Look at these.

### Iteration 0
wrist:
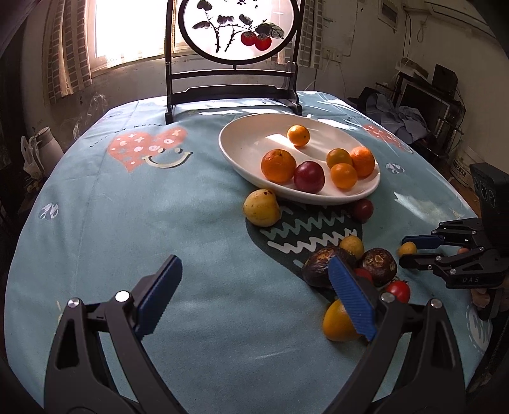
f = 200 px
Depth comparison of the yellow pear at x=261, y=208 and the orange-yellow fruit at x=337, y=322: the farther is the yellow pear.

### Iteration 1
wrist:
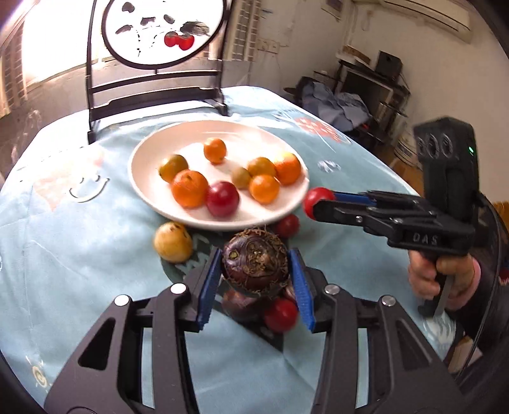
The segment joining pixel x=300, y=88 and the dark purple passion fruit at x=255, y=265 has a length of 132.9cm.
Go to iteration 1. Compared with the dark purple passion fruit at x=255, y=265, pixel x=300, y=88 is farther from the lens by 102.2cm.
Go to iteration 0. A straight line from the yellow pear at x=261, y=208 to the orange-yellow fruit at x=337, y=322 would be 12.4cm long.
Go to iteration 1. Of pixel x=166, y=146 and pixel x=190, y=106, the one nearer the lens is pixel x=166, y=146.
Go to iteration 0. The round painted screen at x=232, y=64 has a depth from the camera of 41.3cm.
